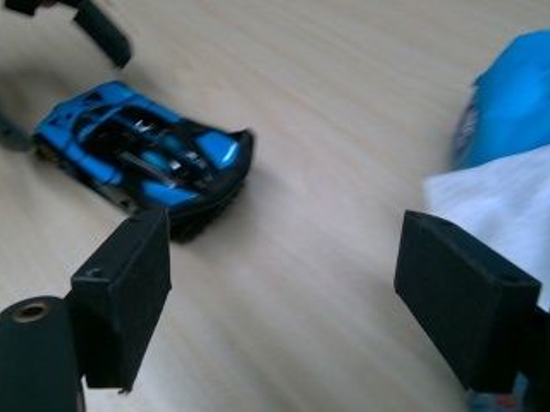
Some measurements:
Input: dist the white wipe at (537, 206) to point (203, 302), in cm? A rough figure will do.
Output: They're about 14 cm apart.
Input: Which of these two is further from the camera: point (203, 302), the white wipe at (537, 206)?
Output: Point (203, 302).
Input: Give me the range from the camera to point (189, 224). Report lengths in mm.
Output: The depth is 192 mm.
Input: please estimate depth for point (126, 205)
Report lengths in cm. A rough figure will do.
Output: It's 20 cm away.
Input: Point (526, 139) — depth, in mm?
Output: About 162 mm.
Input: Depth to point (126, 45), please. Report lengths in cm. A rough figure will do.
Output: Point (126, 45) sits about 23 cm away.
